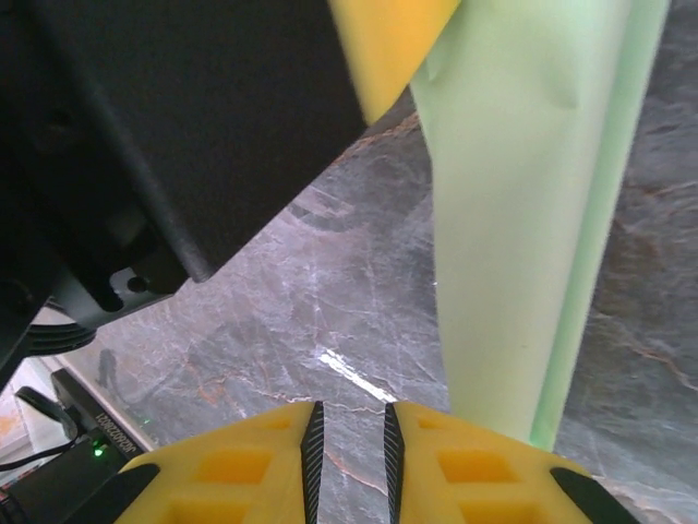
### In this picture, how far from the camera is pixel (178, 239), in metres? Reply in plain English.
From the look of it, pixel (178, 239) is 0.060 m from the camera.

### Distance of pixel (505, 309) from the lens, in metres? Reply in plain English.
Along the camera's viewing axis, pixel (505, 309) is 0.094 m out.

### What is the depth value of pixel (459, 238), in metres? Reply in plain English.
The camera depth at pixel (459, 238) is 0.096 m.

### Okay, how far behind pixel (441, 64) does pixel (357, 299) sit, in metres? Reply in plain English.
The offset in depth of pixel (357, 299) relative to pixel (441, 64) is 0.039 m.

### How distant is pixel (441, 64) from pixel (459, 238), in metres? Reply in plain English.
The real-world distance between pixel (459, 238) and pixel (441, 64) is approximately 0.036 m.

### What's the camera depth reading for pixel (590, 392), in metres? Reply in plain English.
The distance from the camera to pixel (590, 392) is 0.089 m.

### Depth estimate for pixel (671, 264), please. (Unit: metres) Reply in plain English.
Measured from the camera, pixel (671, 264) is 0.073 m away.

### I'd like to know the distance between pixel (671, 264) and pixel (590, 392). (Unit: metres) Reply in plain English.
The segment joining pixel (671, 264) and pixel (590, 392) has a length of 0.032 m.

